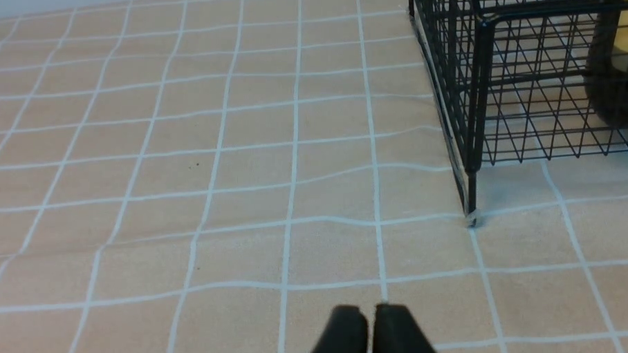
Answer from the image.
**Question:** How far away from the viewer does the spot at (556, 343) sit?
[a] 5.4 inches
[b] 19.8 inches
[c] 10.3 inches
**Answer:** [c] 10.3 inches

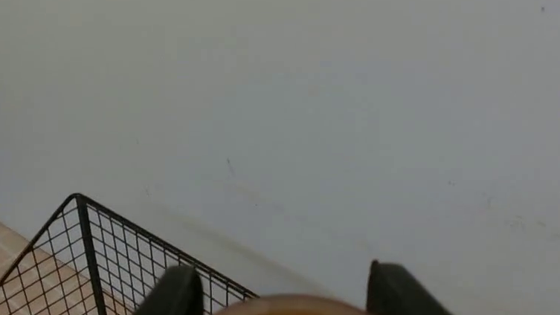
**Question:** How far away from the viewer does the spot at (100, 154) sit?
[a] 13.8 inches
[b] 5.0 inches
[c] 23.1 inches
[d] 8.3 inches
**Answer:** [c] 23.1 inches

